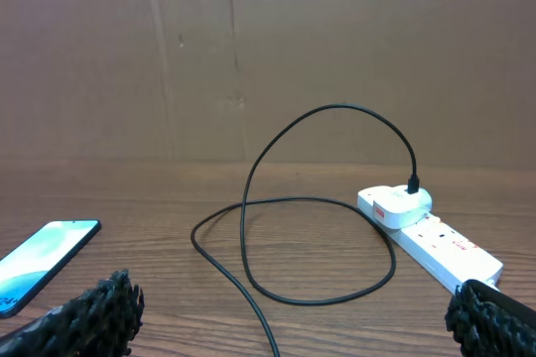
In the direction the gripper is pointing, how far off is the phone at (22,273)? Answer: Only counting the approach direction, the phone at (22,273) is forward of the fingertip plane by 20.6 centimetres.
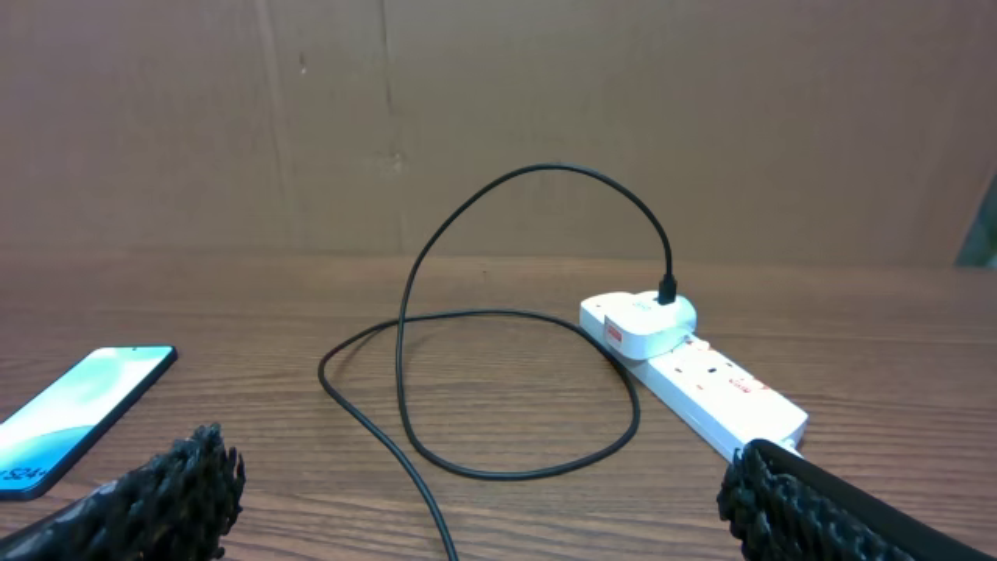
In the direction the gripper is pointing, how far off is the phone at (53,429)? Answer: Only counting the approach direction, the phone at (53,429) is forward of the fingertip plane by 20.6 centimetres.
